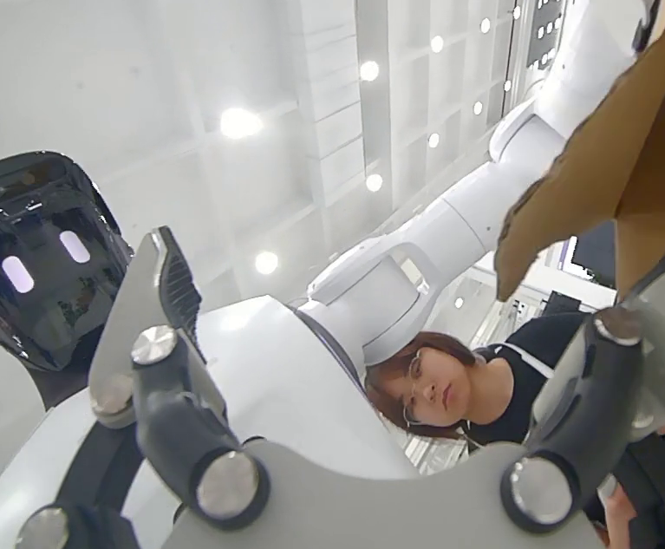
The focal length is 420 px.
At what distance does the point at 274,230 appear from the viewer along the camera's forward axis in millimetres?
5114

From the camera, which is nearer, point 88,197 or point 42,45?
point 88,197

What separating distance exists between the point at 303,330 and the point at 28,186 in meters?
0.305

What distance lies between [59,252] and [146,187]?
432.6cm

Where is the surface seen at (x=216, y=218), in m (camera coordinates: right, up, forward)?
(-1.328, 0.623, 4.796)

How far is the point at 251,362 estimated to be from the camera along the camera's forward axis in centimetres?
34.0

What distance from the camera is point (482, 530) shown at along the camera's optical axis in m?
0.056

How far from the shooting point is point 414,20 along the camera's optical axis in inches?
189.96

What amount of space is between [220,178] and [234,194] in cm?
24.8

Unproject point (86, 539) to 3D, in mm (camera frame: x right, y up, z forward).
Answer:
(-39, -42, 76)

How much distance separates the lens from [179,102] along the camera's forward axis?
4179mm

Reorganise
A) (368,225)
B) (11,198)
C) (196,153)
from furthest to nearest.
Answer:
(368,225) → (196,153) → (11,198)

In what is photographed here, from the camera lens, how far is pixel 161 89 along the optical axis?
405.3 cm

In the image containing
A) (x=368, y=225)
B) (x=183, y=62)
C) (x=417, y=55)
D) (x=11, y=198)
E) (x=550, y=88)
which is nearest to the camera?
(x=550, y=88)

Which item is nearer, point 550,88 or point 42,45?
point 550,88

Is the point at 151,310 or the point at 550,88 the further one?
the point at 550,88

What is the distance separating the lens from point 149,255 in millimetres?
111

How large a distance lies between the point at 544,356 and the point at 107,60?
4395 millimetres

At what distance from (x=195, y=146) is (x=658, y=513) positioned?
4746 mm

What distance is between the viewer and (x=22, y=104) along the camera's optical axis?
3.566 metres

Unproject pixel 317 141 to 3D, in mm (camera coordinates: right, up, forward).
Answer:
(-243, 1536, 4767)

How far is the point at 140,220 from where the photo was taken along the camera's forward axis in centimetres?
446.9

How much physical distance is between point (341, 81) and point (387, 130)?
102.1cm
